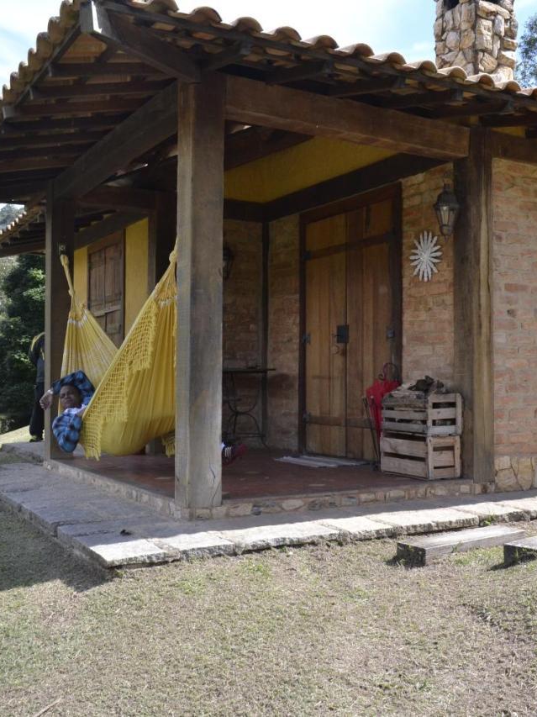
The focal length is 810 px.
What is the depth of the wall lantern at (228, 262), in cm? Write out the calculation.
Edges: (228, 244), (228, 279)
True size ≈ 34.1 cm
Size in the image = 279 - 244 = 35 px
Distance = focal length × true size / size in the image = 810 × 34.1 / 35 = 789.2 cm
